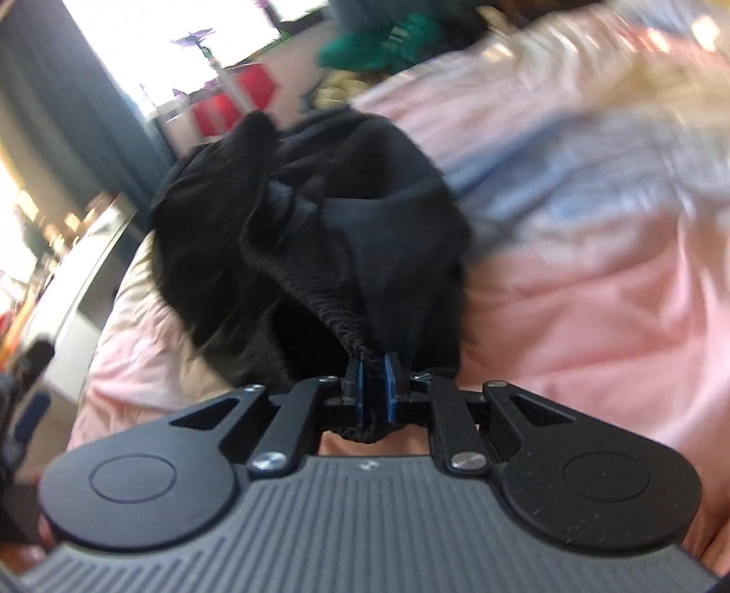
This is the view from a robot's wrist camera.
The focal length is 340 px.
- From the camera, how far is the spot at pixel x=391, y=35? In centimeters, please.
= 132.8
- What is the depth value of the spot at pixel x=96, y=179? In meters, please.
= 1.519
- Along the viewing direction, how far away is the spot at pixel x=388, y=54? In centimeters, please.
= 131.0
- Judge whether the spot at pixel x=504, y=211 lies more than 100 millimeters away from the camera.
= Yes
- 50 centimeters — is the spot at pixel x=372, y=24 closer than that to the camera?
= No
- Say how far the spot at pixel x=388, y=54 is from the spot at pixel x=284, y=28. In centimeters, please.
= 67.1
